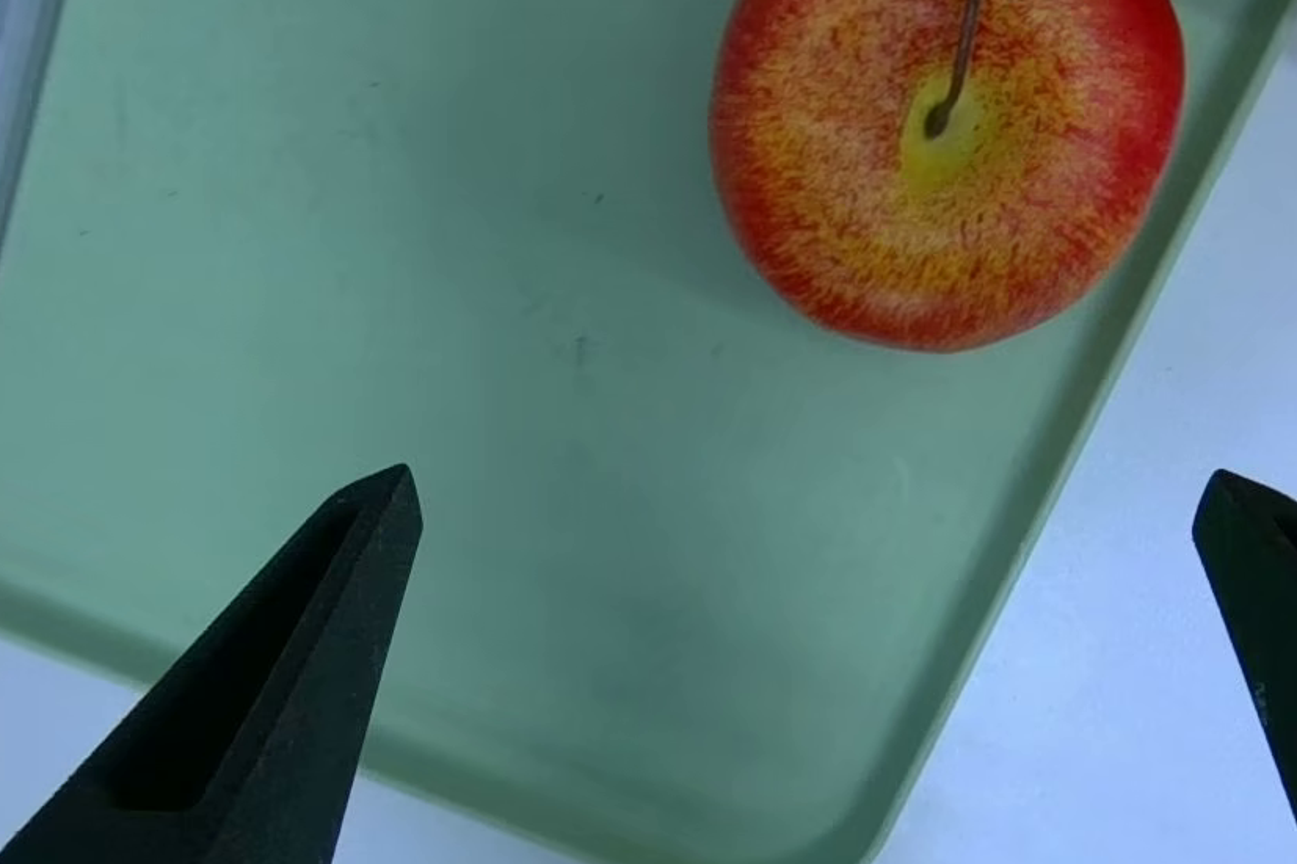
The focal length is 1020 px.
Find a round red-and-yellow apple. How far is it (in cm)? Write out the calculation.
Pixel: (933, 207)
Endpoints: (714, 164), (1164, 164)
Apparent size = 1164 − 714 = 450 px
True size ≈ 6.7 cm
Depth = focal length × true size / apparent size = 1020 × 6.7 / 450 = 15.2 cm
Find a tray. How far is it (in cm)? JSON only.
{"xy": [369, 250], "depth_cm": 22.2}
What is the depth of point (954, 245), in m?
0.15
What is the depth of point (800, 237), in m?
0.16
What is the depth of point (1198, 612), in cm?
23.5
